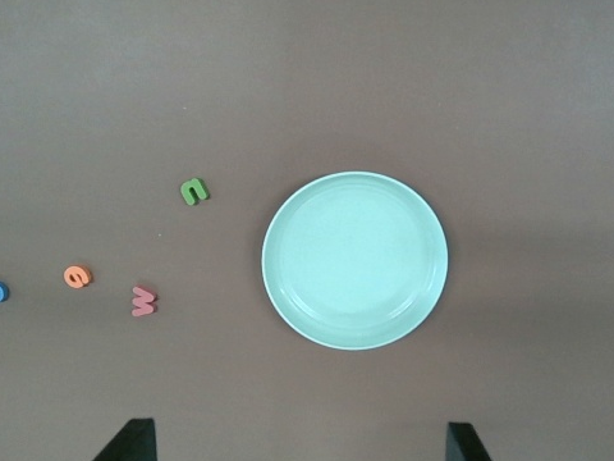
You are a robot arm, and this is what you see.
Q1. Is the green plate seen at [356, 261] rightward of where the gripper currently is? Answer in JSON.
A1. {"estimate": true}

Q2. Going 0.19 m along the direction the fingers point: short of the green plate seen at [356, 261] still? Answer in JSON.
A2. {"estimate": true}

